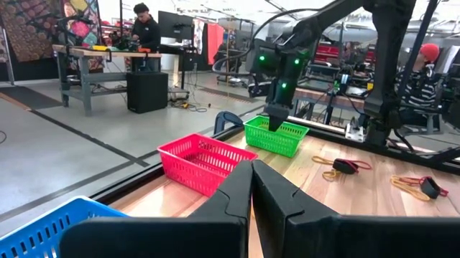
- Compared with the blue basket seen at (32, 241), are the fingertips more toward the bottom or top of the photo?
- Top
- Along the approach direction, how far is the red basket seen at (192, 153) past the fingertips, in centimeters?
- 34.0 centimeters
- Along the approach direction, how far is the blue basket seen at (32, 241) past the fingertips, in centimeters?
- 7.7 centimeters
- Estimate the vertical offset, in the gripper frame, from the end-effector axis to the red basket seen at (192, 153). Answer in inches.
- Down: 6.0 inches
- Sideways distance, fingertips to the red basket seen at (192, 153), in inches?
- Left: 3.6 inches
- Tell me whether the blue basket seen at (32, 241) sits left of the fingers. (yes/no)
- Yes
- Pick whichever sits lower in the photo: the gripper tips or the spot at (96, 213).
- The spot at (96, 213)
